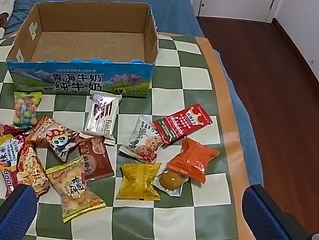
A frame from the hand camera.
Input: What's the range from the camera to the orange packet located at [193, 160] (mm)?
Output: 537 millimeters
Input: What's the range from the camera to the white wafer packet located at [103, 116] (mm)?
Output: 594 millimeters
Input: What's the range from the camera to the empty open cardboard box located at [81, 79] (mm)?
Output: 580 millimeters
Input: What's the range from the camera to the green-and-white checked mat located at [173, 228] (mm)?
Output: 471 millimeters
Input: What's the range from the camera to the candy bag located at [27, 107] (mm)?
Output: 593 millimeters
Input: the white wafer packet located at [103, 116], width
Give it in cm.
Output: 7.0 centimeters
